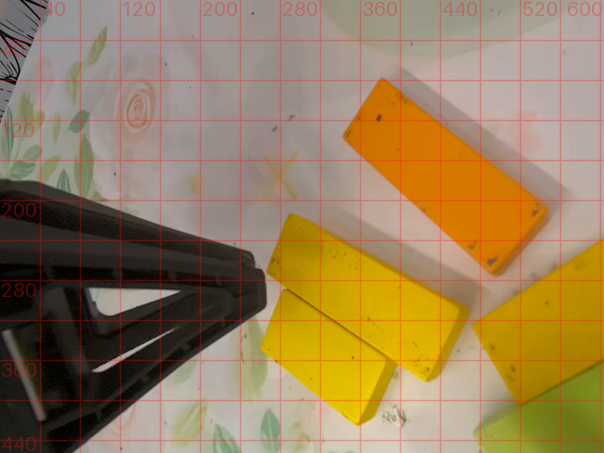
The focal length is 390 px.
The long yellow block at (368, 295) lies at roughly 6.1 in from the camera.
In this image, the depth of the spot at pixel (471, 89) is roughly 6.2 in.
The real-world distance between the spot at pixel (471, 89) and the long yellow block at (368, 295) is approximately 3.5 in.
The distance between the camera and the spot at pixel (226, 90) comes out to 9.8 in.
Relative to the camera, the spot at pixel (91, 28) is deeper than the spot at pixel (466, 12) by 7.2 in.
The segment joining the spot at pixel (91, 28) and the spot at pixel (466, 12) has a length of 11.6 in.
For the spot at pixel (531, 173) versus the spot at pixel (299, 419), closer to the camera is the spot at pixel (531, 173).
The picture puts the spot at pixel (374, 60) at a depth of 7.4 in.
